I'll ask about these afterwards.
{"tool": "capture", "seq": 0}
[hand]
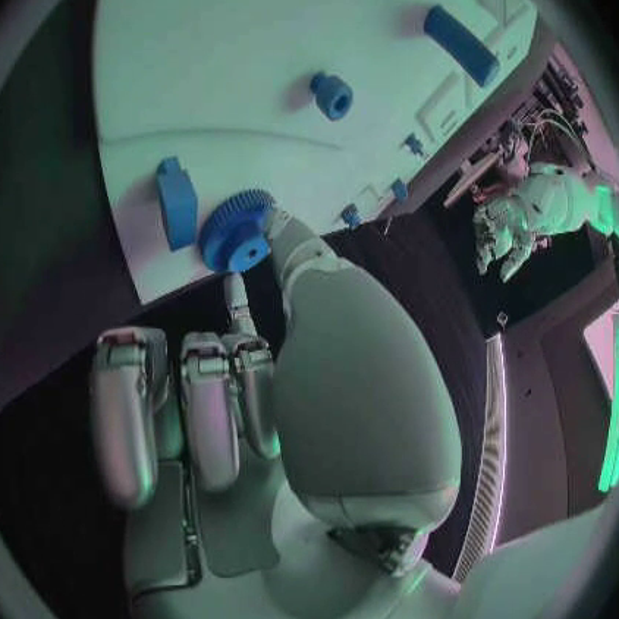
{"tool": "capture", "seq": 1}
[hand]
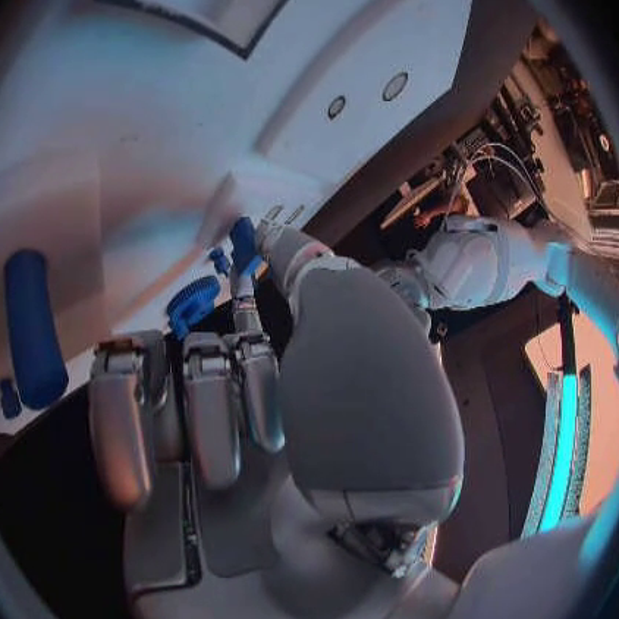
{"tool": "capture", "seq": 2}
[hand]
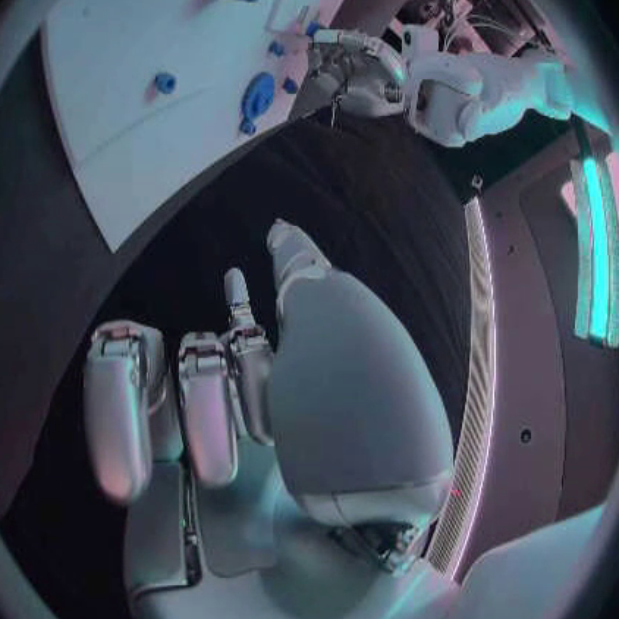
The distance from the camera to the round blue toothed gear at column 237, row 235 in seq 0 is 5 inches.
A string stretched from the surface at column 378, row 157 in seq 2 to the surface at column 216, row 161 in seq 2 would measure 49 inches.
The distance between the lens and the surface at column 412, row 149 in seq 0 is 7 inches.
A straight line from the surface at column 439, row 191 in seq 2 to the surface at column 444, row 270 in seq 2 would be 35 inches long.
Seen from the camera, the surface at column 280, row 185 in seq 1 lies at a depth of 5 inches.
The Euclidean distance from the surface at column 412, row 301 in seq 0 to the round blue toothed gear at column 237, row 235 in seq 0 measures 43 inches.
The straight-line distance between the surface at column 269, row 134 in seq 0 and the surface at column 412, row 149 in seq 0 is 7 inches.
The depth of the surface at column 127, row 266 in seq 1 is 3 inches.
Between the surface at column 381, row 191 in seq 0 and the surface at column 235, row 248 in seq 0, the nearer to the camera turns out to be the surface at column 235, row 248 in seq 0.
